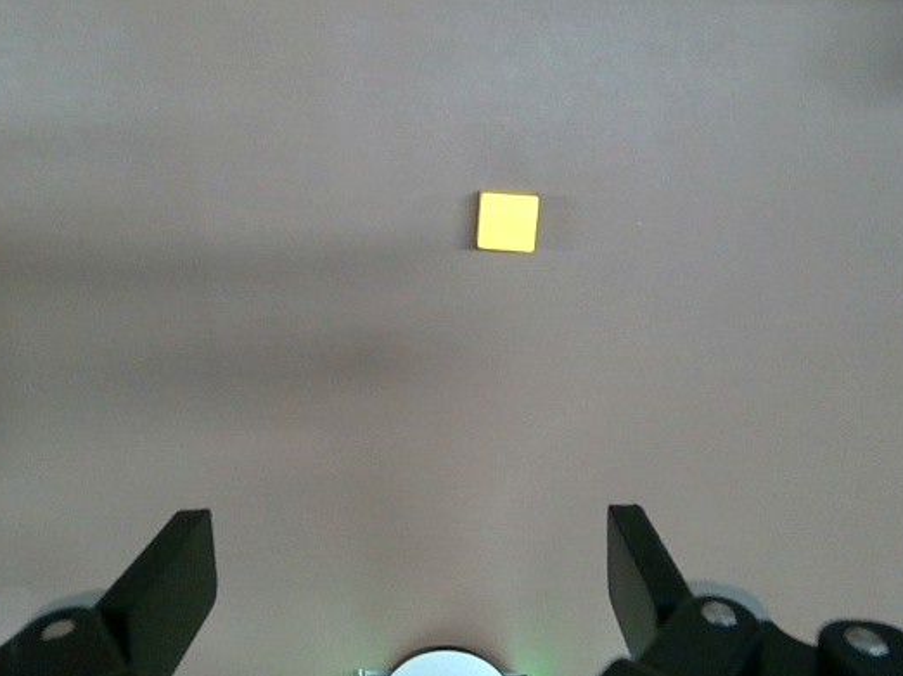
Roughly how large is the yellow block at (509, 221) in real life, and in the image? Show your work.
Actual span ≈ 5.1 cm
Edges: (478, 219), (537, 223)
Span in the image = sqrt((537 - 478)^2 + (223 - 219)^2) = 59 px
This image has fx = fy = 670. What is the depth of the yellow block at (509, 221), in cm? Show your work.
Distance = focal length * actual span / span in the image = 670 * 5.1 / 59 = 57.9 cm
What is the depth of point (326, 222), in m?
0.63
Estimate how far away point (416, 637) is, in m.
0.72
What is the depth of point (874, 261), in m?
0.63
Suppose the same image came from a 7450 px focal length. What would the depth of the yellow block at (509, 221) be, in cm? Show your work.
Distance = focal length * actual span / span in the image = 7450 * 5.1 / 59 = 644.0 cm
